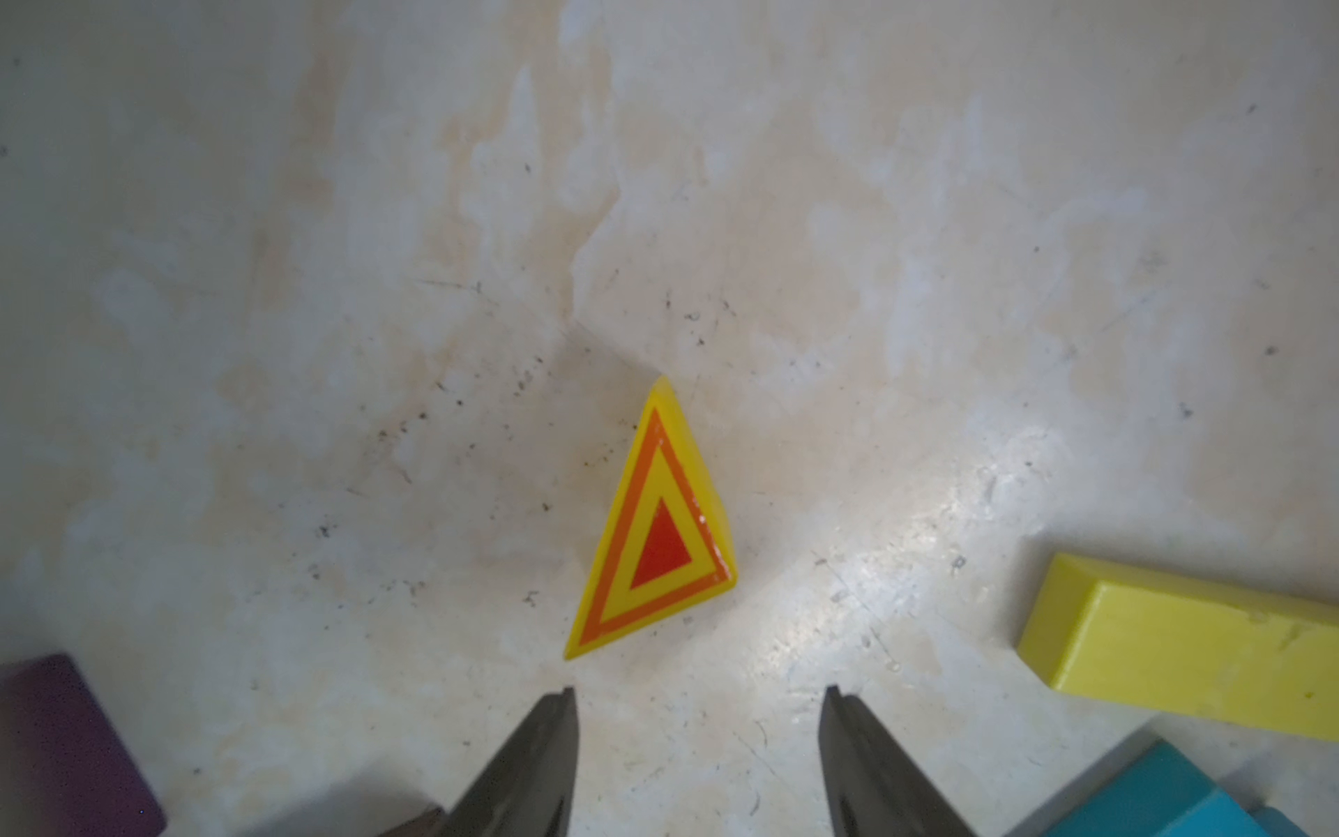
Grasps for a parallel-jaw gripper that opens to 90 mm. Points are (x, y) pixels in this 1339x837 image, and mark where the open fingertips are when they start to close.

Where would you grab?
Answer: [[566, 478], [774, 557]]

